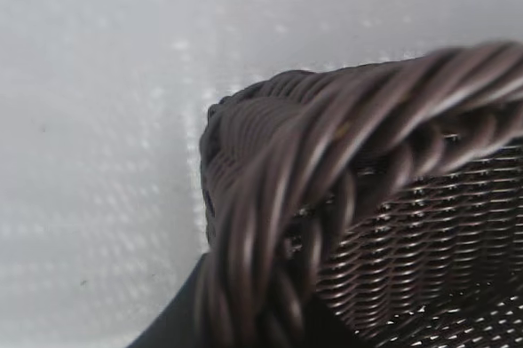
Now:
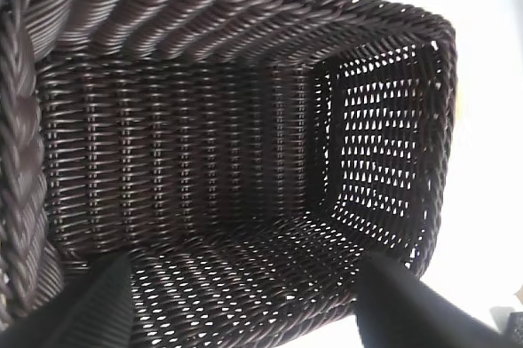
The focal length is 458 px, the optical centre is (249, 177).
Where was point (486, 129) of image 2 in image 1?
out of view
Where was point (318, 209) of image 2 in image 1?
out of view
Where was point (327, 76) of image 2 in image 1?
out of view
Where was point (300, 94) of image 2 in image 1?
out of view
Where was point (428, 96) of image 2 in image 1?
out of view
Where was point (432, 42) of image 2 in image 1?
out of view
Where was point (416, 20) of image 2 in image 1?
out of view
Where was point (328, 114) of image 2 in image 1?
out of view
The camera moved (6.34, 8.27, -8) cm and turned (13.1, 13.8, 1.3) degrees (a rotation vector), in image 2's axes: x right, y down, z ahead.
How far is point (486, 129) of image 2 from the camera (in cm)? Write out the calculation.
Match in image 1: out of view, so can't triangulate
Depth by eye ≈ 58.7 cm
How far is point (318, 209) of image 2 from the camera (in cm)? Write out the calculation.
Match in image 1: out of view, so can't triangulate
Depth by eye ≈ 37.3 cm
